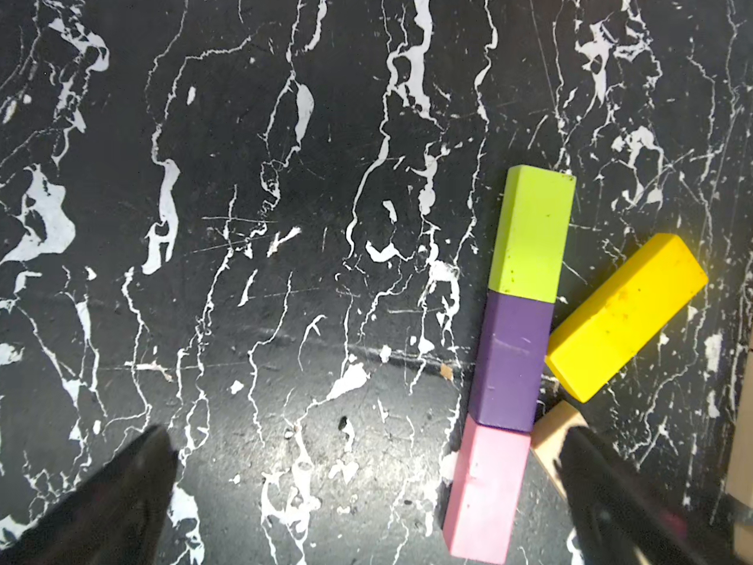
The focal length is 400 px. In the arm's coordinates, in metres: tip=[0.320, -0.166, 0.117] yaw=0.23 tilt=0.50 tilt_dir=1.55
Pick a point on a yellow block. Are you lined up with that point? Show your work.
Yellow block: pixel (603, 334)
Going straight down, the gripper lands at: (345, 334)
Gap right in the image ≈ 0.128 m
Gap up in the image ≈ 0.000 m
Image right, in the arm's axes = (cos(yaw), sin(yaw)) = (cos(0.23), sin(0.23)) = (0.974, 0.228)
Image up, in the arm's axes = (-sin(yaw), cos(yaw)) = (-0.228, 0.974)
Move = gap right × image right + gap up × image up = 0.128 × (0.974, 0.228) + 0.000 × (-0.228, 0.974) = (0.125, 0.029) m
Target = tip + move = (0.320, -0.166) + (0.125, 0.029) = (0.445, -0.137) m
Distance to move = √(0.125² + 0.029²) = 0.128 m
Lined up (within 0.02 m)? 0.128 ≥ 0.02, so no
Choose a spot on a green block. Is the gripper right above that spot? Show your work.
Green block: pixel (540, 191)
Going straight down, the gripper lands at: (345, 334)
Gap right in the image ≈ 0.095 m
Gap up in the image ≈ 0.066 m
Image right, in the arm's axes = (cos(yaw), sin(yaw)) = (cos(0.23), sin(0.23)) = (0.974, 0.228)
Image up, in the arm's axes = (-sin(yaw), cos(yaw)) = (-0.228, 0.974)
Move = gap right × image right + gap up × image up = 0.095 × (0.974, 0.228) + 0.066 × (-0.228, 0.974) = (0.077, 0.086) m
Target = tip + move = (0.320, -0.166) + (0.077, 0.086) = (0.397, -0.080) m
Distance to move = √(0.077² + 0.086²) = 0.115 m
Lined up (within 0.02 m)? 0.115 ≥ 0.02, so no
